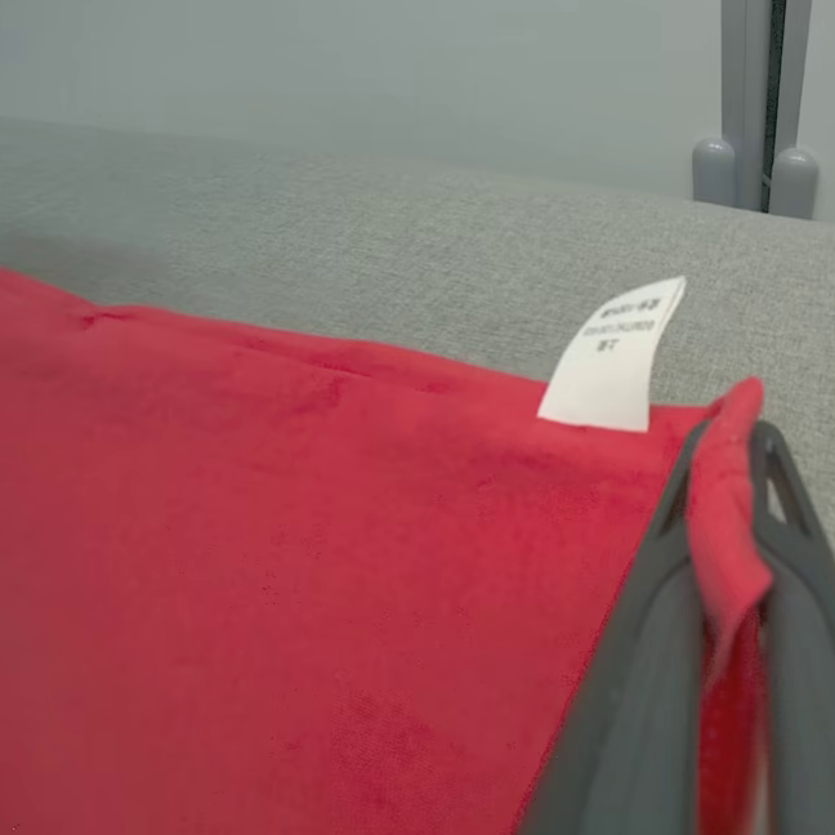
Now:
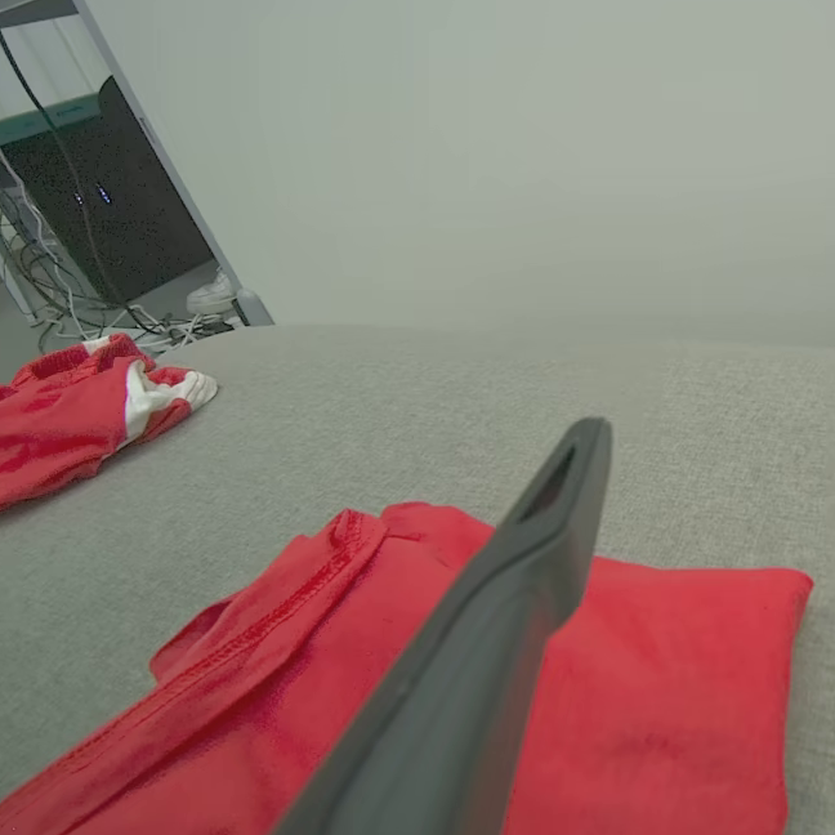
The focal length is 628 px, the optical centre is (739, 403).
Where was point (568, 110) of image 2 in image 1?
out of view
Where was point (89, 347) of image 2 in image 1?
out of view
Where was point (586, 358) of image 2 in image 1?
[239, 188]
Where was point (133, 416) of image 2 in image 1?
out of view
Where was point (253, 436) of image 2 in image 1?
out of view
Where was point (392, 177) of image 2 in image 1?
out of view
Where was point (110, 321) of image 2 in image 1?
out of view
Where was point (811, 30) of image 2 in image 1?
out of view
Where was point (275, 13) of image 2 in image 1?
out of view
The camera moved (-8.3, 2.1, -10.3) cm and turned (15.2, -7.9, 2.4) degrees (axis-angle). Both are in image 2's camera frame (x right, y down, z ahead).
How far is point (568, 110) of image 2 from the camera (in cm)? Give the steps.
Same point in image 1: out of view, so can't triangulate
Estimated depth ≈ 63.9 cm
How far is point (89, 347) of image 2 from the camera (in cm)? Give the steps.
Same point in image 1: out of view, so can't triangulate
Estimated depth ≈ 49.5 cm
